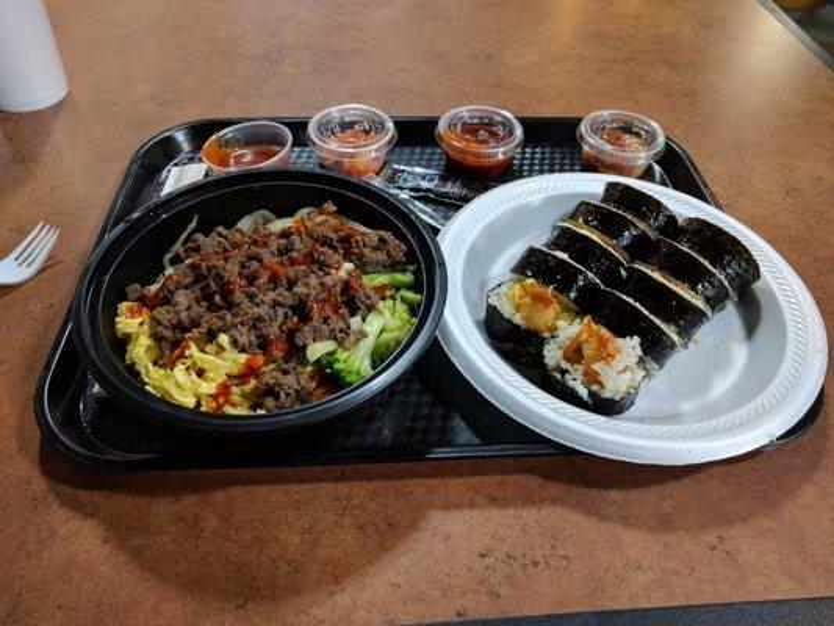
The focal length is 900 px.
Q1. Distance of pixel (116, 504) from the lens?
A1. Looks like 18.0 inches.

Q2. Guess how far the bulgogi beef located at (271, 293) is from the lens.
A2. Estimated at 20.0 inches.

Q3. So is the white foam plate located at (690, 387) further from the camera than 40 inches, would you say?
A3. no

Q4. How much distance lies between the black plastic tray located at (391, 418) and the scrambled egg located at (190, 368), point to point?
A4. Straight line: 4.4 inches.

